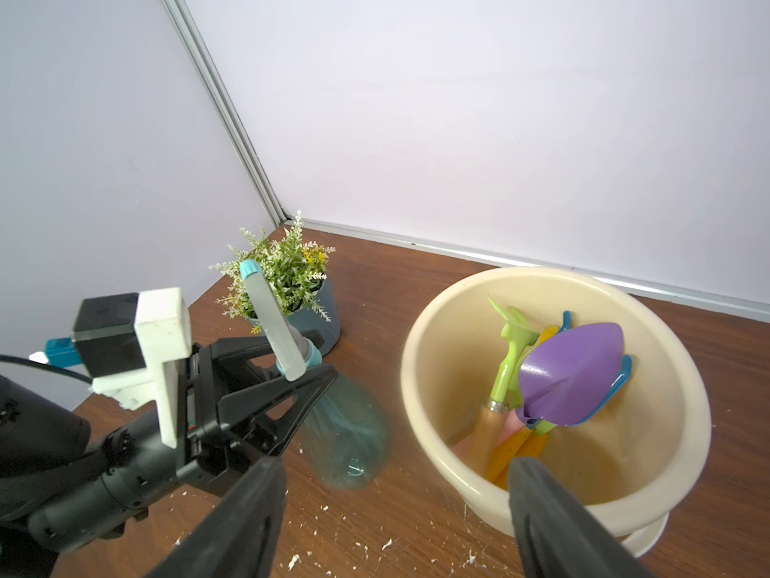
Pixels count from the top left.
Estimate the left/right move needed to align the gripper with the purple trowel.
right 164 mm

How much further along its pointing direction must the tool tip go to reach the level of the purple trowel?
about 170 mm

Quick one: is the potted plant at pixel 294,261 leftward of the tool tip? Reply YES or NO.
YES

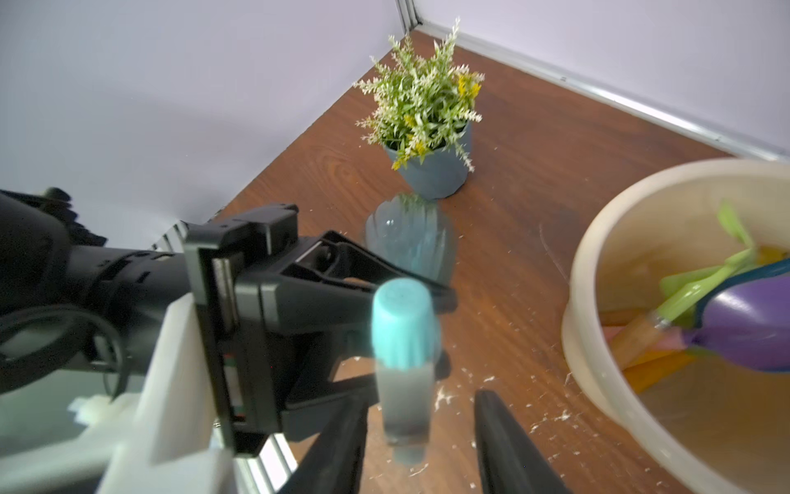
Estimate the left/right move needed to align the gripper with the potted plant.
right 14 mm

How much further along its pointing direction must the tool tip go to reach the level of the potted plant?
about 307 mm

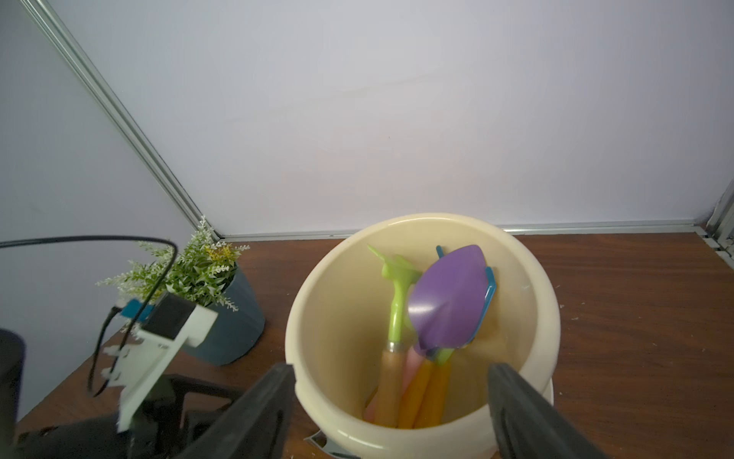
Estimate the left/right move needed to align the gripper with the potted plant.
left 253 mm

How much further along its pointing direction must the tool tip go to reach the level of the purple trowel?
about 144 mm

